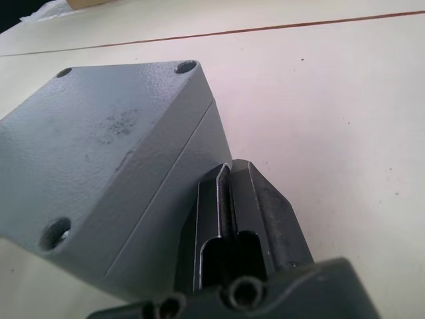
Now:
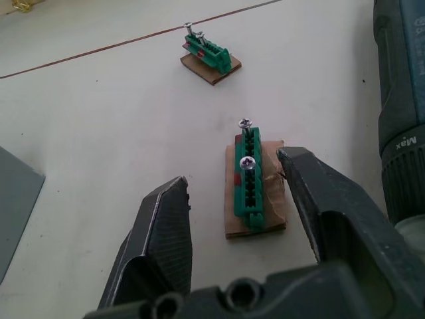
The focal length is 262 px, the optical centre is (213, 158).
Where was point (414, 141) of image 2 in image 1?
out of view
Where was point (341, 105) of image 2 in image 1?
out of view
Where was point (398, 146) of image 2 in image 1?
out of view
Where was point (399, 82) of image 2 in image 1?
out of view
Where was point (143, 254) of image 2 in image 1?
on the gripper
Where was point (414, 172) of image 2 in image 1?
out of view
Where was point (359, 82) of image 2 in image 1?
out of view
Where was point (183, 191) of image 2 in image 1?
on the gripper
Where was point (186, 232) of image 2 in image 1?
on the gripper
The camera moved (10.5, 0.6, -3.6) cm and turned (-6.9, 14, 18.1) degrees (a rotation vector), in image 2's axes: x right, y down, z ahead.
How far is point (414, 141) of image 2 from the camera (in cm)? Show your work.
Match in image 1: out of view, so can't triangulate
Estimated depth ≈ 9.0 cm
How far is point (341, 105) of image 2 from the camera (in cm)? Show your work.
Match in image 1: out of view, so can't triangulate
Estimated depth ≈ 14.3 cm
